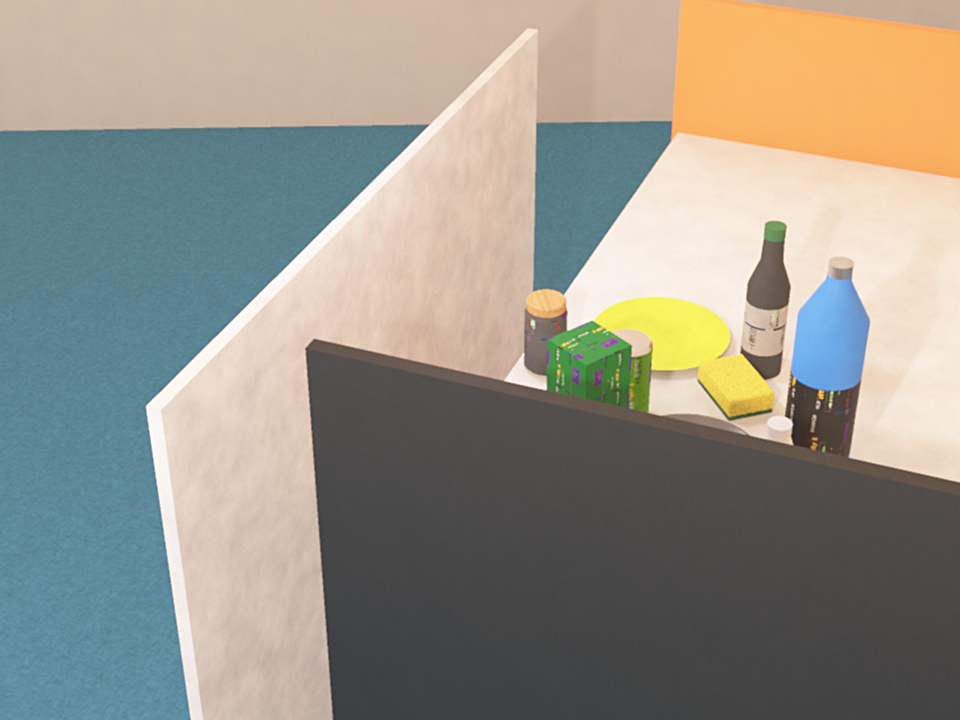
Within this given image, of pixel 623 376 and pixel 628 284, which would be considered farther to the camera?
pixel 628 284

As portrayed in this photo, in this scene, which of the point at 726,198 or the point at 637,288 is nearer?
the point at 637,288

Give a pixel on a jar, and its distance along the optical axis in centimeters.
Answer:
(542, 327), 221.8 centimeters

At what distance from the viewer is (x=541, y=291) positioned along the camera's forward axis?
2.244 metres

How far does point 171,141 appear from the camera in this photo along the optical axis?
4984 mm

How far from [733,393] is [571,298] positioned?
370mm

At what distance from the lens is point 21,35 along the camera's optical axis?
4.882 meters

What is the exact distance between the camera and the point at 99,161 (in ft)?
15.969

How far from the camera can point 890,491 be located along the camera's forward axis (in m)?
1.456

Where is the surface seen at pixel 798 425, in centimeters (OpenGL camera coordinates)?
(40.0, -8.2, -200.8)

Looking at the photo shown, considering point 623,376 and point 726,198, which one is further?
point 726,198

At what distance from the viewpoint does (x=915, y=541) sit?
1.474 metres

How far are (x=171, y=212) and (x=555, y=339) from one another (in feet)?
9.421

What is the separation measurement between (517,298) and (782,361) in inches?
37.96

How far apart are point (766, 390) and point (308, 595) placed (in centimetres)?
79.9

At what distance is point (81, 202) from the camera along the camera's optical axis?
4.643 m

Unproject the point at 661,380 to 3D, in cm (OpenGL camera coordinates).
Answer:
(25.6, -2.9, -225.8)

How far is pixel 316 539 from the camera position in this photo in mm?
2475

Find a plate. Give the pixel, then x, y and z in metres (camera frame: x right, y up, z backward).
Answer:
(670, 329), at (0.282, 0.045, -2.363)
